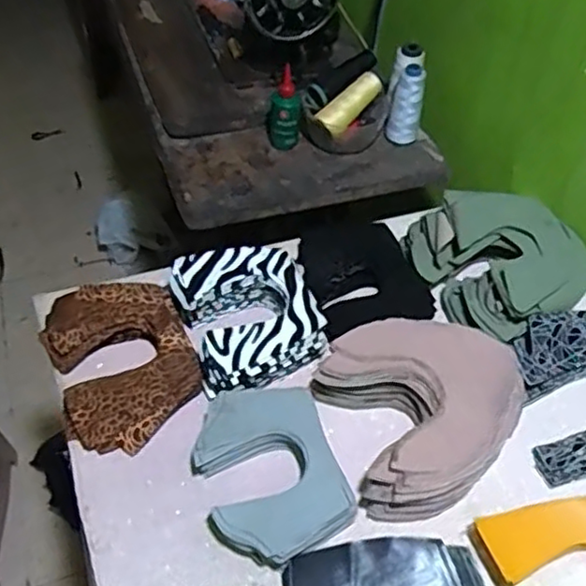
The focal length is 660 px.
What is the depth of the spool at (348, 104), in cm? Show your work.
Edge pixels: (324, 127), (380, 78)
True size ~ 10.5 cm
Size in pixels = sqrt((380 - 324)**2 + (127 - 78)**2) = 74 px
Depth = focal length * true size / size in pixels = 660 * 10.5 / 74 = 93.6 cm
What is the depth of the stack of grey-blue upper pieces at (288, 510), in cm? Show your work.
Edge pixels: (231, 391), (299, 554)
True size ~ 15.9 cm
Size in pixels = sqrt((299 - 231)**2 + (554 - 391)**2) = 177 px
Depth = focal length * true size / size in pixels = 660 * 15.9 / 177 = 59.3 cm
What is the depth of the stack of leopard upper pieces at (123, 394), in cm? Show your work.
Edge pixels: (127, 283), (128, 454)
True size ~ 17.6 cm
Size in pixels = sqrt((128 - 127)**2 + (454 - 283)**2) = 171 px
Depth = focal length * true size / size in pixels = 660 * 17.6 / 171 = 67.9 cm
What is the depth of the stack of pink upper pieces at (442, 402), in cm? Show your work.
Edge pixels: (311, 392), (525, 392)
True size ~ 20.8 cm
Size in pixels = 525 - 311 = 214 px
Depth = focal length * true size / size in pixels = 660 * 20.8 / 214 = 64.1 cm
